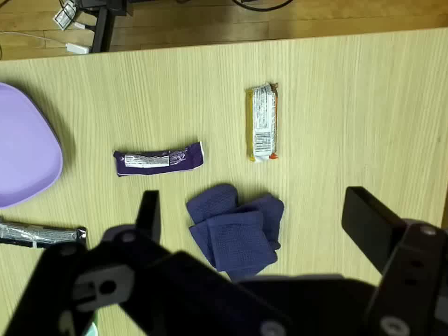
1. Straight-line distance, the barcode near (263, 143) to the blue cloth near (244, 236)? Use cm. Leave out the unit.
15.0
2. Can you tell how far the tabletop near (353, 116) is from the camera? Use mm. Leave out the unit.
553
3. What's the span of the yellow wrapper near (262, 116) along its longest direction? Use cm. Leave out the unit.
12.0
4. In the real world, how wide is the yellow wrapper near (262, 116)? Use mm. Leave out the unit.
47
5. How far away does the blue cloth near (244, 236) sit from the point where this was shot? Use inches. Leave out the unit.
21.1
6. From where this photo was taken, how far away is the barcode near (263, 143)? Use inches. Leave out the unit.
21.2
